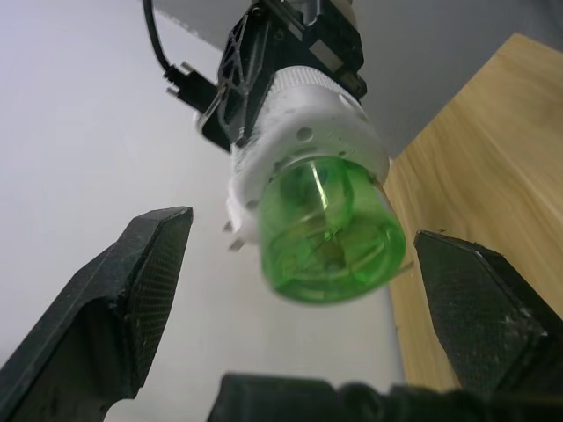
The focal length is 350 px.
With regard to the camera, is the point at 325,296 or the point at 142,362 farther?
the point at 325,296

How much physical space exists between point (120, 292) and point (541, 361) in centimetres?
7.6

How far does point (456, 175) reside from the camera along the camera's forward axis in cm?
46.1

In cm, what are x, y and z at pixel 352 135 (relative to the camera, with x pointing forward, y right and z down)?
(12.1, 2.5, -2.6)

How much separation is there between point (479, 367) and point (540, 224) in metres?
0.317

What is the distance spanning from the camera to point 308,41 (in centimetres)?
16.9

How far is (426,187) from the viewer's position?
509 millimetres

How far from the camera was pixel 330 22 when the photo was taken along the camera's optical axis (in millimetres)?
171

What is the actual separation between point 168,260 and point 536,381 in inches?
3.07

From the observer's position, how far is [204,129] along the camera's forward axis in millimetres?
206

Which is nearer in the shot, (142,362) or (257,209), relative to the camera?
(142,362)

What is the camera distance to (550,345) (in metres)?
0.061

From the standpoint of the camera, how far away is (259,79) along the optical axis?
135 millimetres

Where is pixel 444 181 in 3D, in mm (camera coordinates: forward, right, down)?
(476, 224, -40)

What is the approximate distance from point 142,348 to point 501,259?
81 millimetres

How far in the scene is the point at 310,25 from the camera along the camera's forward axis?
0.166 m

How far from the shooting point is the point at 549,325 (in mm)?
62

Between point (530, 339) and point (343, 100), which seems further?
point (343, 100)

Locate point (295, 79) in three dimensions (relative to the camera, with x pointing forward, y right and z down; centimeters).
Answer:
(13.4, 0.5, -5.1)

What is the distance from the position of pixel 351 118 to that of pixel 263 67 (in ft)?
0.148

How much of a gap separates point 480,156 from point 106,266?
0.472 metres
